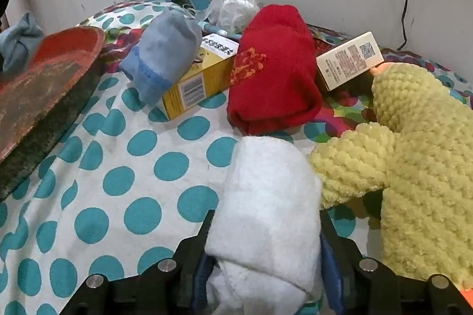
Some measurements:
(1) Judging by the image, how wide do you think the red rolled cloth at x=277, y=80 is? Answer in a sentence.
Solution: To fit around the red rolled cloth at x=277, y=80, the fingers should spread 5.8cm.
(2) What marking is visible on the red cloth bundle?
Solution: A yellowish-orange decorative design
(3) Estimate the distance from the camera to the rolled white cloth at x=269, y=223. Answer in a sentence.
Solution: The rolled white cloth at x=269, y=223 lies at roughly 8.0cm from the camera.
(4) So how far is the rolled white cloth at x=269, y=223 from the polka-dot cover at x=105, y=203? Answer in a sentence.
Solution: The vector from the rolled white cloth at x=269, y=223 to the polka-dot cover at x=105, y=203 has a length of 11.6cm.
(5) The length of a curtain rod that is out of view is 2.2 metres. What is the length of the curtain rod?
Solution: The curtain rod is 2.2 metres long.
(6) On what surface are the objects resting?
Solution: The objects are resting on a white fabric cover with teal polka dots and a multicoloured section.
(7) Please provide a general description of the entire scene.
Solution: A dark gripper is positioned around a rolled white cloth above a patterned fabric surface. Beyond it are a red cloth bundle, a blue cloth bundle and two small boxes. A yellow plush item lies on the right, and a reddish-brown object with a worn surface is on the left.
